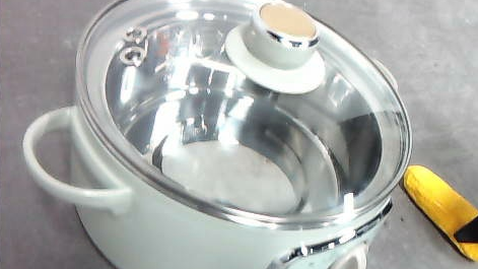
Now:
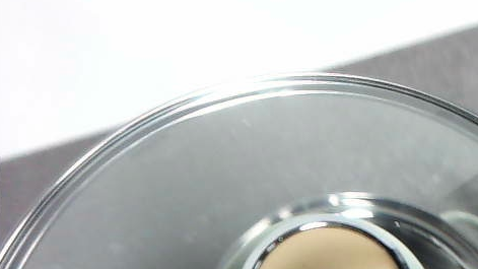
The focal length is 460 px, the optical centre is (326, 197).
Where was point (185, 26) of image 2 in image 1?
out of view
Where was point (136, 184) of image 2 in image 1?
out of view
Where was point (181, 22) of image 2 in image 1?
out of view
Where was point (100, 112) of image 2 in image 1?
out of view
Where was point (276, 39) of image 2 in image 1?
out of view
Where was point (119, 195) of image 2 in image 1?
out of view
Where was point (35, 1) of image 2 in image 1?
out of view
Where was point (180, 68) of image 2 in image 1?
out of view
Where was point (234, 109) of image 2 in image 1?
out of view
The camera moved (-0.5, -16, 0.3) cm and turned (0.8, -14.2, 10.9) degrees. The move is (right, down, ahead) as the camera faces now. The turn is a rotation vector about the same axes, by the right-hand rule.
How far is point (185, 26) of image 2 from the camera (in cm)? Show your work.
Same point in image 1: out of view, so can't triangulate
Estimated depth ≈ 60.3 cm
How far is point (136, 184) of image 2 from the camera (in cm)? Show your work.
Same point in image 1: out of view, so can't triangulate
Estimated depth ≈ 19.7 cm
